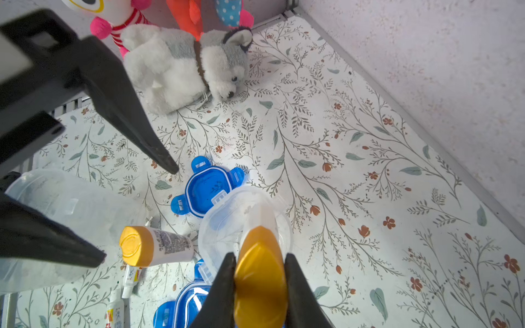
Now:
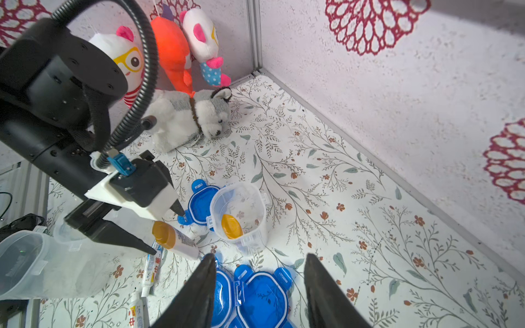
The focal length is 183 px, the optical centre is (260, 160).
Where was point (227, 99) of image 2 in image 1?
[246, 47]
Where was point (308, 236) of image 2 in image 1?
[338, 257]
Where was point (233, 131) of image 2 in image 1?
[250, 95]
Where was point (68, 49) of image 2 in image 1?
moved
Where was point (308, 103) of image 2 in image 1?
[358, 63]
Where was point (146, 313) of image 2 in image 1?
[128, 317]
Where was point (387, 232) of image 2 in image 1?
[457, 272]
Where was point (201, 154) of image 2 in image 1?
[207, 121]
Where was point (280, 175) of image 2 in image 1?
[308, 163]
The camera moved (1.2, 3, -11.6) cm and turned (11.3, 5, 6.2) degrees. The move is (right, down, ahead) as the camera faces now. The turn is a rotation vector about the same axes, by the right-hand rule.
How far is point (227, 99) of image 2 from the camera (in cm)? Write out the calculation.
In image 1: (246, 47)
Lens distortion: small, but non-square pixels can throw off triangulation
Depth ≈ 49.4 cm
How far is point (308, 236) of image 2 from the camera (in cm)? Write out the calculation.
In image 1: (338, 257)
Lens distortion: small, but non-square pixels can throw off triangulation
Depth ≈ 36.1 cm
